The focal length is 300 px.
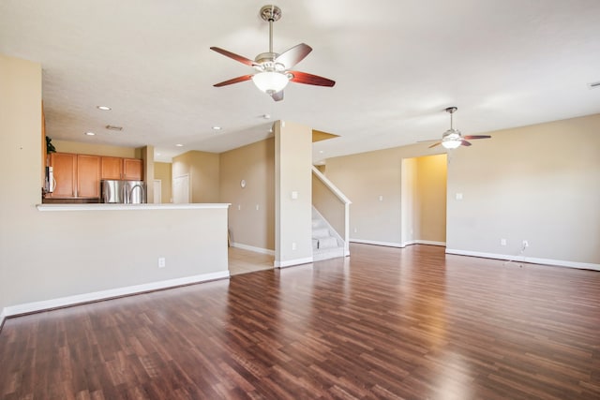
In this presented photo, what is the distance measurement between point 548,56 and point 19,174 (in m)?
5.51

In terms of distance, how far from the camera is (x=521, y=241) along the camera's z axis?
576 centimetres

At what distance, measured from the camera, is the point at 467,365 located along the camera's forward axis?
213cm

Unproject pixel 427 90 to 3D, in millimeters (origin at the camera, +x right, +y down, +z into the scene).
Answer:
(1666, -1439, 3893)

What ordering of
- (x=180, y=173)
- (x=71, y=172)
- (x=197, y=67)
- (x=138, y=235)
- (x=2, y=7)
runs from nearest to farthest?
(x=2, y=7) → (x=197, y=67) → (x=138, y=235) → (x=71, y=172) → (x=180, y=173)

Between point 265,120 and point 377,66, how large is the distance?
2.54 metres

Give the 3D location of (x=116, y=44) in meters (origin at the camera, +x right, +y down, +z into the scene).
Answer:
(-1.70, -1.44, 2.75)

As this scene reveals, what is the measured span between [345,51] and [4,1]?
8.80 feet

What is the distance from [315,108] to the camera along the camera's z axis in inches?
182

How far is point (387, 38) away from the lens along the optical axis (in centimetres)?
266

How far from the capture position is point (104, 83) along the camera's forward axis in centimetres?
365

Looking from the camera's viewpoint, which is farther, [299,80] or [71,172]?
[71,172]

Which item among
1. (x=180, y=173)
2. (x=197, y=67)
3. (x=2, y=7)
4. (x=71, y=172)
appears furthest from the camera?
(x=180, y=173)

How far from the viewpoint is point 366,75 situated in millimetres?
3428

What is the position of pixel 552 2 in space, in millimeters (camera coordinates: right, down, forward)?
(1854, -1451, 2178)

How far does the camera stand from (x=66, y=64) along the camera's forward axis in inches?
124

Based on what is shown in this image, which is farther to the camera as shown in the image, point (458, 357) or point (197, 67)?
point (197, 67)

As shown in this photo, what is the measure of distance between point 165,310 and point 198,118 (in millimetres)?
3268

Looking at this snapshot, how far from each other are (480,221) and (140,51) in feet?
21.9

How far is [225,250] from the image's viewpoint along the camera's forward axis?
4.67 metres

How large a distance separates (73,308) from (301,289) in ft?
8.65

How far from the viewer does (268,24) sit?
244cm

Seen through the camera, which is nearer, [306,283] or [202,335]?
[202,335]
